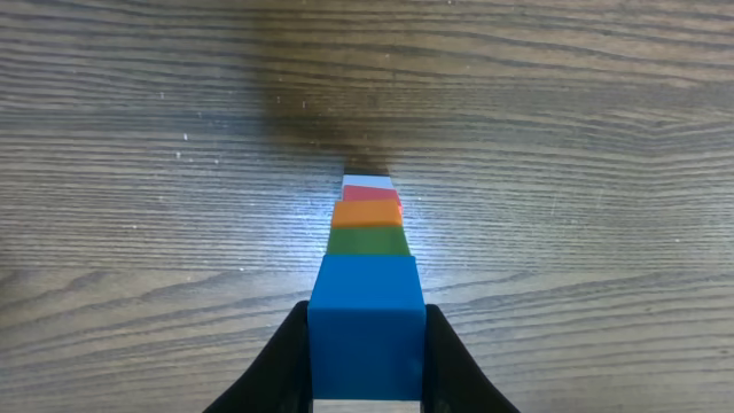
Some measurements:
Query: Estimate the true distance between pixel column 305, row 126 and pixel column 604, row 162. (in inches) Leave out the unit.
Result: 6.6
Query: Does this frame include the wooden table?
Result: yes
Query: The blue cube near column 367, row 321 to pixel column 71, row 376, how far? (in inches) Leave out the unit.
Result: 10.7
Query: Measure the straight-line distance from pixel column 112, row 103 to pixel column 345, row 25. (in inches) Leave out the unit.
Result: 5.0
